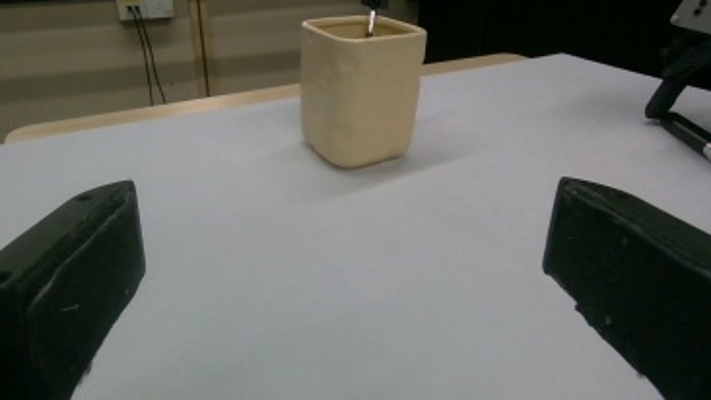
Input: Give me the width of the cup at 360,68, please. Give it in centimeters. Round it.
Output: I'd say 9 centimeters.
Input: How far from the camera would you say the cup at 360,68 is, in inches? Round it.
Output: The depth is 12 inches.
